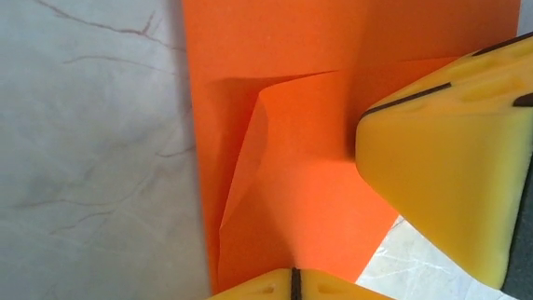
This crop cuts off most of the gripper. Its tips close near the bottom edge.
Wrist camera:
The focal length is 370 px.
gripper tip distance to the paper seen at (354, 19):
3in.
